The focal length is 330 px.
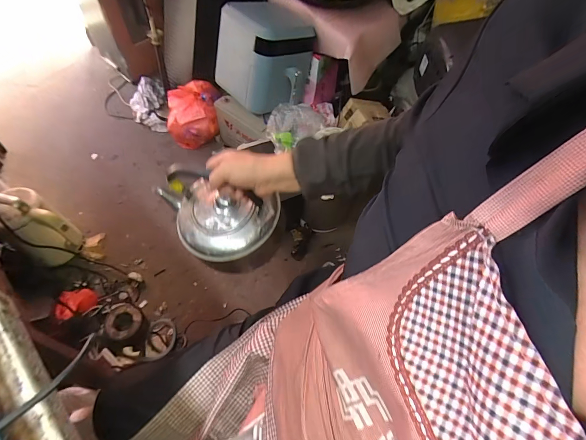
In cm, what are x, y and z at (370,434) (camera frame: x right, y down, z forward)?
(5.9, 16.3, 24.8)

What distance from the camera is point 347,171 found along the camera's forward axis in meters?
0.50

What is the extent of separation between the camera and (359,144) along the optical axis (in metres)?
0.48

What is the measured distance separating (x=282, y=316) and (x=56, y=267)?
1044mm

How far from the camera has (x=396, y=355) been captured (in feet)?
0.71

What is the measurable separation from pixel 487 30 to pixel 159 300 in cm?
118.4

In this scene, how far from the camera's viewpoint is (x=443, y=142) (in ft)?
0.82

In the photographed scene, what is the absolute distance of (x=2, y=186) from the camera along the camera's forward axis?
3.670 ft

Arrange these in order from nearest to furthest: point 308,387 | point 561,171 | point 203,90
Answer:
point 561,171 < point 308,387 < point 203,90

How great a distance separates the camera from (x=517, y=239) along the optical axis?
0.542 ft

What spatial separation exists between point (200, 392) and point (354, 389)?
339mm

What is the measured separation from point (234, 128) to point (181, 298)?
73.2cm

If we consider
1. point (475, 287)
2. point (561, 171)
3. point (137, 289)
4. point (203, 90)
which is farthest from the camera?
point (203, 90)

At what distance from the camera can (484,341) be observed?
0.535 feet

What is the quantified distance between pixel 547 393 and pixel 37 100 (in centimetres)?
206.7

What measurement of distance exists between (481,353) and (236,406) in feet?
1.44

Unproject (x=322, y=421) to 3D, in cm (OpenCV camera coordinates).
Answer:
(2.6, 17.5, 28.3)

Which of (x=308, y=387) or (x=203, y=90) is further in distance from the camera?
(x=203, y=90)

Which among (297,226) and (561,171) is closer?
(561,171)

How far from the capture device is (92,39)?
1.77 meters

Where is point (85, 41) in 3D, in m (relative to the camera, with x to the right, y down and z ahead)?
(-1.127, -0.971, 1.771)

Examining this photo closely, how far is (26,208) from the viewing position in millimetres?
981

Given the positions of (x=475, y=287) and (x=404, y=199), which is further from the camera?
(x=404, y=199)
